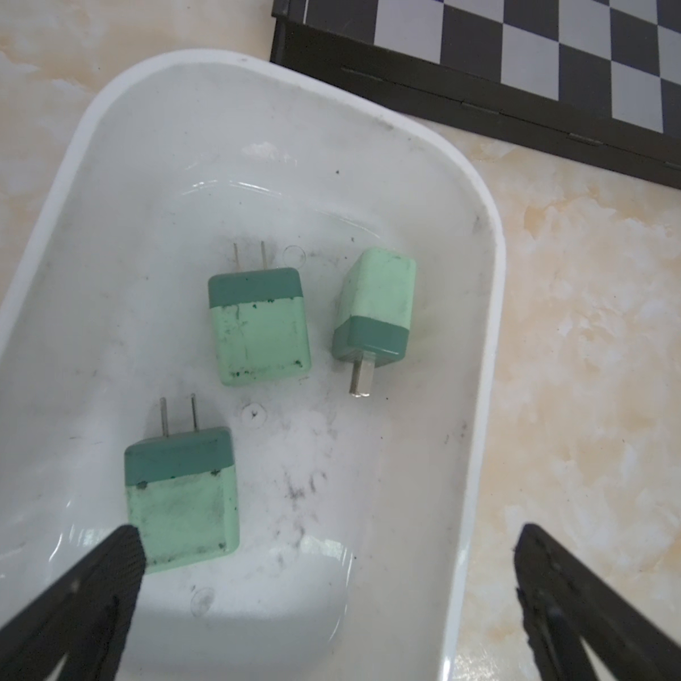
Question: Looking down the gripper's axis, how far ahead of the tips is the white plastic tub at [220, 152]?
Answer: About 13.8 cm.

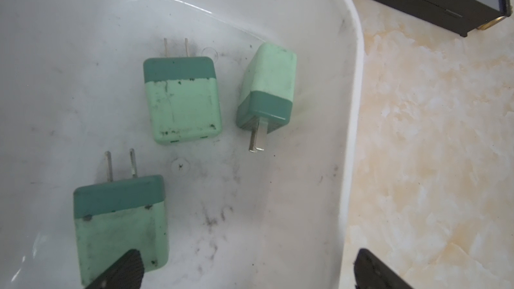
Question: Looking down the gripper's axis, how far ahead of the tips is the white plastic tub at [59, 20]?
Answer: About 6.1 cm.

